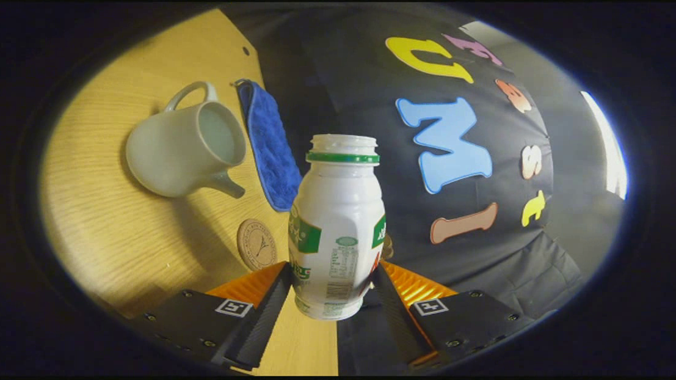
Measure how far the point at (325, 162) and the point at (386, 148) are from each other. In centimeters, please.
Estimated: 42.9 centimeters.
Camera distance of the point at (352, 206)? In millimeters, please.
96 millimeters from the camera.
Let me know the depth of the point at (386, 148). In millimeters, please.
The point at (386, 148) sits about 485 millimeters away.
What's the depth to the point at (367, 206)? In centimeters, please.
Its depth is about 10.0 centimeters.
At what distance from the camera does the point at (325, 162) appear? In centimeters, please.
The depth is 9.6 centimeters.
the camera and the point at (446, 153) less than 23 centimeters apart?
no
